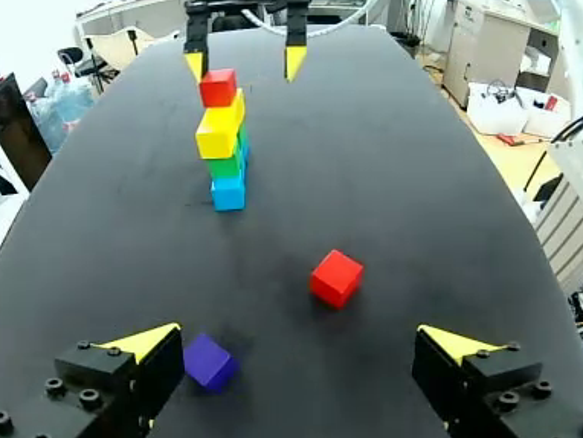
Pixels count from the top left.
Which would a vertical shutter slit moving right-to-left across the frame expose first, the red cube seen at (338, 275) or the small purple cube seen at (209, 362)? The red cube.
Suppose the image is a map with north at the top. Is the red cube seen at (338, 275) north of the small purple cube seen at (209, 362)? Yes.
If the robot grabbed the placed yellow cube seen at (215, 136) when it meant to grab the red cube seen at (338, 275), did it err to the right or left? Left.
